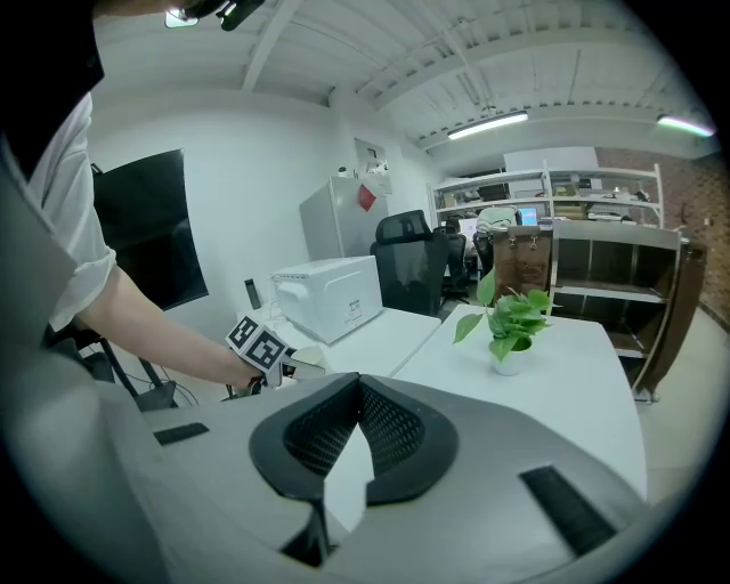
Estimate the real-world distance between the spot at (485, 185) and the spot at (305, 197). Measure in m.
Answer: It comes to 3.13 meters.
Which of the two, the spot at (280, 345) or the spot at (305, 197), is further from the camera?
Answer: That's the spot at (305, 197).
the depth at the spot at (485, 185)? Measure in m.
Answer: 2.41 meters.
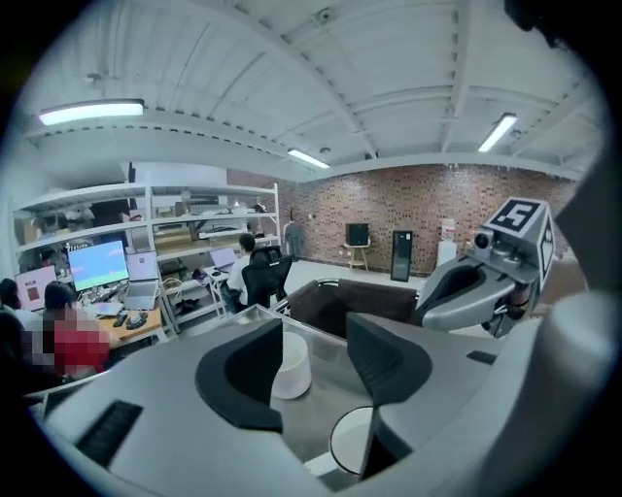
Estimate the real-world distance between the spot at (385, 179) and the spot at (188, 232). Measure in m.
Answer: It comes to 3.76 meters.
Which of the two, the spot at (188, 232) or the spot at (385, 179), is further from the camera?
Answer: That's the spot at (385, 179).
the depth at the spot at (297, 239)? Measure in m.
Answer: 4.46 meters.
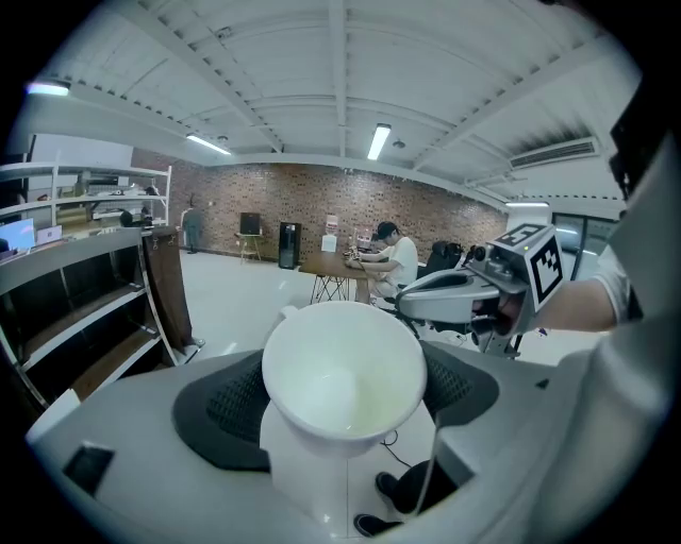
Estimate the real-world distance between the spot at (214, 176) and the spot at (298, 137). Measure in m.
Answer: It comes to 2.58 meters.
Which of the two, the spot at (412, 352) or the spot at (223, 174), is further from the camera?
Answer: That's the spot at (223, 174).
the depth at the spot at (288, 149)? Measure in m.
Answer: 3.16 meters.
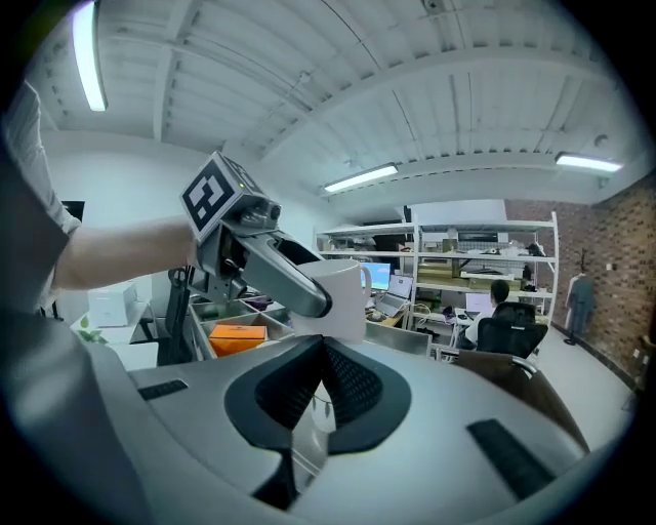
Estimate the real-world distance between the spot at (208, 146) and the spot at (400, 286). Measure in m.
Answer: It comes to 3.18 meters.
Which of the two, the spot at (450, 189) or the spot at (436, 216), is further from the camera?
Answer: That's the spot at (436, 216).
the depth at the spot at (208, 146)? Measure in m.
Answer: 1.61 meters.
